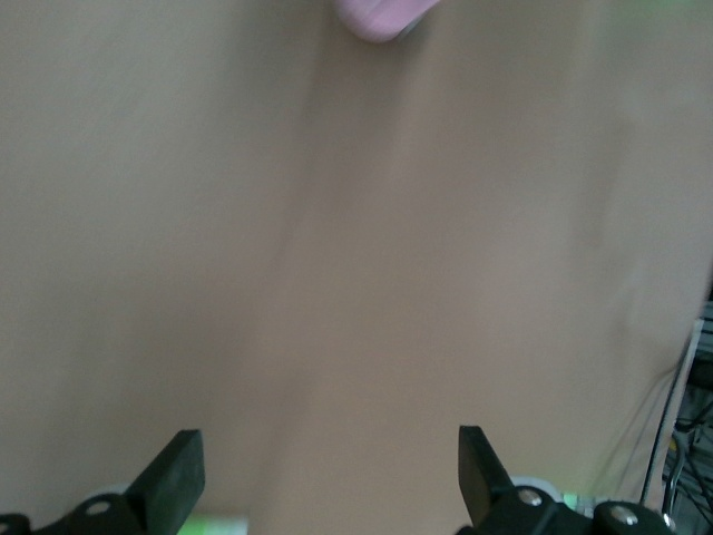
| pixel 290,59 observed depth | 35 centimetres. |
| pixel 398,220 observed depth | 41 centimetres. |
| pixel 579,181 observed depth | 54 centimetres. |
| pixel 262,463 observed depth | 36 centimetres. |
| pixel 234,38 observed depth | 33 centimetres. |
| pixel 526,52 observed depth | 48 centimetres. |
